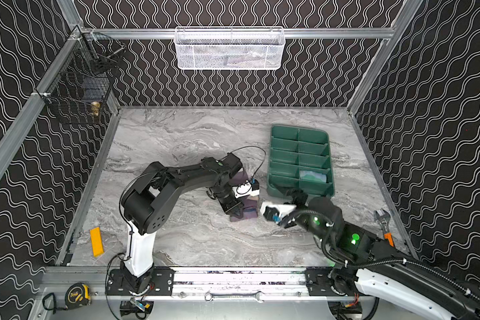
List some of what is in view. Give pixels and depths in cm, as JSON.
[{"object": "yellow block", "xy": [96, 235], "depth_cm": 85.0}, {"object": "yellow tape measure", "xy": [78, 294], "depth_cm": 71.1}]
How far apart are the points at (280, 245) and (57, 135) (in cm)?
83.5
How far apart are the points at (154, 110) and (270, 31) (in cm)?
65.2
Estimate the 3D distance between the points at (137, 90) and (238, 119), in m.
0.506
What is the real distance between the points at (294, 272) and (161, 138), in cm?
73.7
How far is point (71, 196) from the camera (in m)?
0.919
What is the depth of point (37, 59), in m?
0.742
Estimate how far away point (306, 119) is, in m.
1.191
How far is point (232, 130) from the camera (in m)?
1.146
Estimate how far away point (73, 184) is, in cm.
93.3
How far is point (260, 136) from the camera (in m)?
1.116
